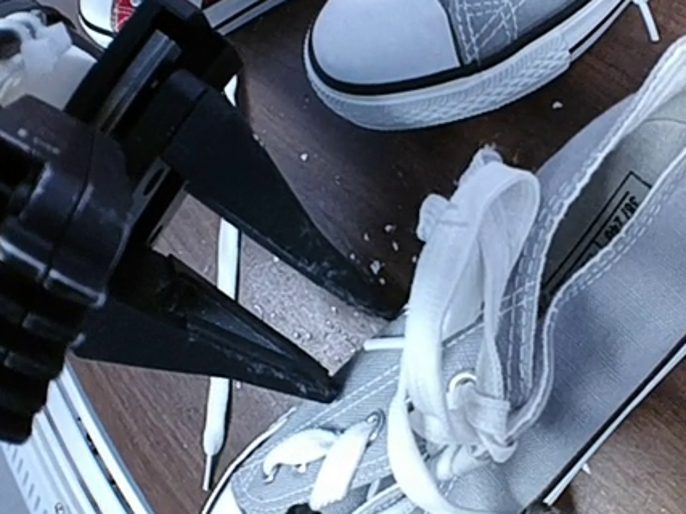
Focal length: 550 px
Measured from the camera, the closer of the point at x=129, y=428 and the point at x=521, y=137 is the point at x=521, y=137.
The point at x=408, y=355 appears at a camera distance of 11 centimeters.
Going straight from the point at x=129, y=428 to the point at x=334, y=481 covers 19 centimeters.
